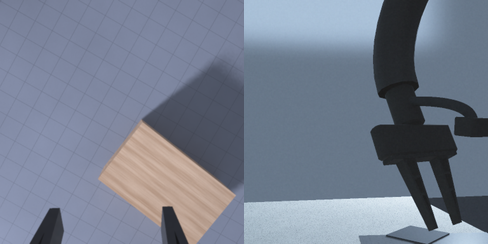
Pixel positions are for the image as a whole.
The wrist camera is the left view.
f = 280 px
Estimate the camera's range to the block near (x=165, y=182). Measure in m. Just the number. 0.162
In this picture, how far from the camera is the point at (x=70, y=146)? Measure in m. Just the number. 0.195
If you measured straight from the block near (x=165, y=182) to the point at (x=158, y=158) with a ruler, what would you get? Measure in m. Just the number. 0.014
